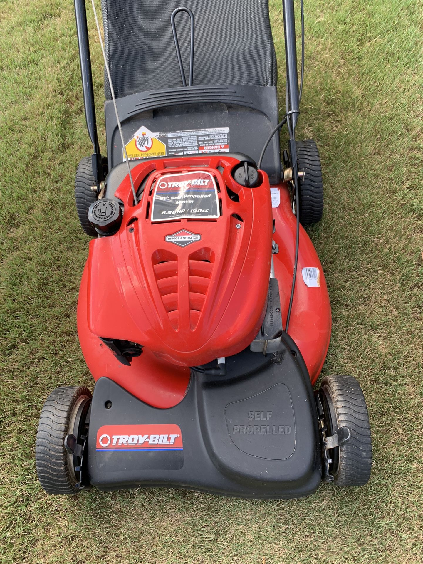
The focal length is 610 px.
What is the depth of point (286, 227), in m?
1.560
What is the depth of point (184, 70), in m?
1.670
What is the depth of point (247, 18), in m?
1.680
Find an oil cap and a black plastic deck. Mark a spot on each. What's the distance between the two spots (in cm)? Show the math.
Oil cap: pixel (105, 216), depth ≈ 122.3 cm
Black plastic deck: pixel (221, 432), depth ≈ 127.5 cm
Offset in the image plane ≈ 50.2 cm
Depth offset = 127.5 − 122.3 = 5.2 cm
Distance = √(offset in the image plane² + depth offset²) = √(50.2² + 5.2²) = 50.5 cm
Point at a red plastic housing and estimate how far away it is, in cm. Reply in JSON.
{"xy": [196, 283], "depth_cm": 116.6}
